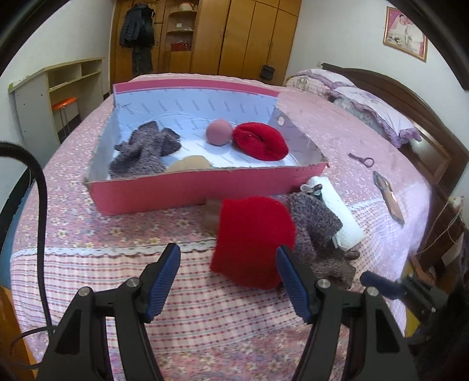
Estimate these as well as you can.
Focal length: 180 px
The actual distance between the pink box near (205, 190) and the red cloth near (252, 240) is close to 6.7 centimetres.
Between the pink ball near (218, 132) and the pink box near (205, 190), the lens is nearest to the pink box.
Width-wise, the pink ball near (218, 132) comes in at 3.8 centimetres.
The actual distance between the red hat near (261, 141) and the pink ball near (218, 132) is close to 6.1 centimetres.
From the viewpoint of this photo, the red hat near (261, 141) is 24.2 centimetres away.
